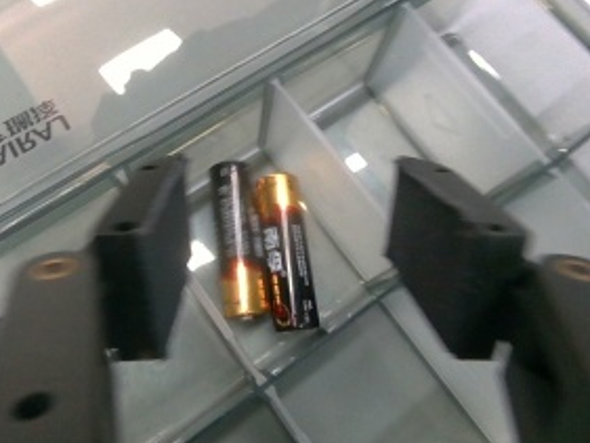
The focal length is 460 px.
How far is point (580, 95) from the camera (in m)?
0.153
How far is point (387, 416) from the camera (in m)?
0.140
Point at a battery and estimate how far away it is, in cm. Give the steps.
Position in the image: (278, 202)
Edges: (275, 176), (297, 327)
Size in pixels = sqrt((297 - 275)**2 + (327 - 176)**2) = 153 px
Actual size ~ 4.7 cm
Distance from the camera = focal length * actual size / size in pixels = 460 * 4.7 / 153 = 14.1 cm
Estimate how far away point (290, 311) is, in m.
0.132
